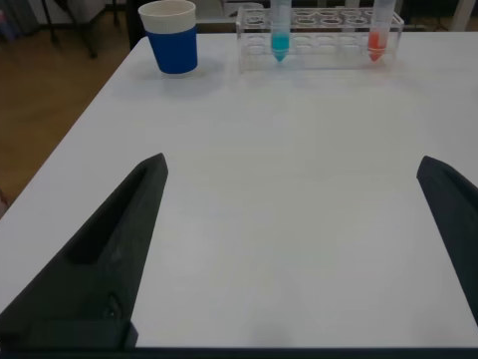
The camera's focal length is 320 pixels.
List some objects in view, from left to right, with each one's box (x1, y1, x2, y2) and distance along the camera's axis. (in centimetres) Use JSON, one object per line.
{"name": "blue and white cup", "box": [138, 0, 197, 75], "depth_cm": 42.1}
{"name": "clear test tube rack", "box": [236, 8, 404, 72], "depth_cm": 51.3}
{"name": "tube with blue liquid", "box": [271, 0, 292, 62], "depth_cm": 48.0}
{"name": "tube with red liquid", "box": [367, 0, 395, 62], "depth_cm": 46.3}

